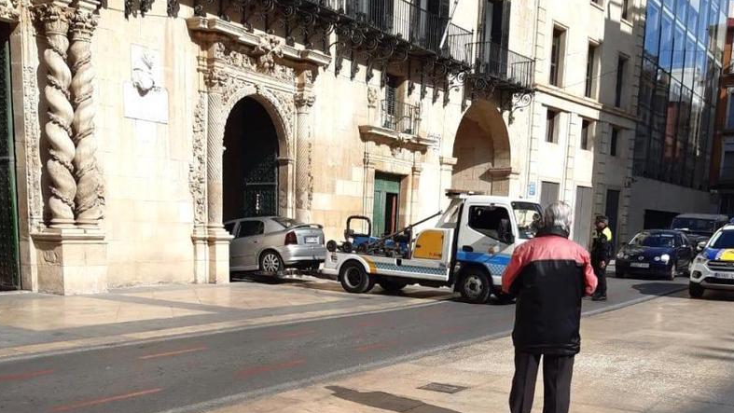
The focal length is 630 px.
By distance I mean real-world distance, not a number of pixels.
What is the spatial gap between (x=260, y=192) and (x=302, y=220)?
153 cm

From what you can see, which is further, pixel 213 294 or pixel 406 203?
pixel 406 203

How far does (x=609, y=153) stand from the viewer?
109ft

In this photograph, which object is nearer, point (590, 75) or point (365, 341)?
point (365, 341)

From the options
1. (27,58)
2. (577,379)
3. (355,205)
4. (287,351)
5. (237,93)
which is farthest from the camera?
(355,205)

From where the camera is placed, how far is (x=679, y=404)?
18.0ft

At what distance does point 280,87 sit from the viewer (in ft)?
54.3

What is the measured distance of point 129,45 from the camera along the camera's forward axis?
509 inches

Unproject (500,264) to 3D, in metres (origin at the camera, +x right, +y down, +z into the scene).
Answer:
(2.71, 1.18, 12.84)

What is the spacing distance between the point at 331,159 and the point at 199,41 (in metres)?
5.49

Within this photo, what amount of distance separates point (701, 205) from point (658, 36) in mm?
16640

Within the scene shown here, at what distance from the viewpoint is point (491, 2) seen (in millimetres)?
25461

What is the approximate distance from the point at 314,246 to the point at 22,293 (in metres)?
6.55

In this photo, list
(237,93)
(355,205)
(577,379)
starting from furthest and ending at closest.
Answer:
(355,205) > (237,93) > (577,379)

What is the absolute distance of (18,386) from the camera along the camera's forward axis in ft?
19.0

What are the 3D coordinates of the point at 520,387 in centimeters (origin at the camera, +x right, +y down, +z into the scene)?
(109, 128, 445)

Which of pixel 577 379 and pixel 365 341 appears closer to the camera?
pixel 577 379

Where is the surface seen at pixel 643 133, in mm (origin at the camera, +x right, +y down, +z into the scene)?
(15709, -4135, 36128)

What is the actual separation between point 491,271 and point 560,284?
8.80 meters

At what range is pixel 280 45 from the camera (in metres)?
16.2

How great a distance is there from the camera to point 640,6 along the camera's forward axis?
1342 inches

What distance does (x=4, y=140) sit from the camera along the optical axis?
1173 cm

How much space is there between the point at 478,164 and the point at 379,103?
909 cm
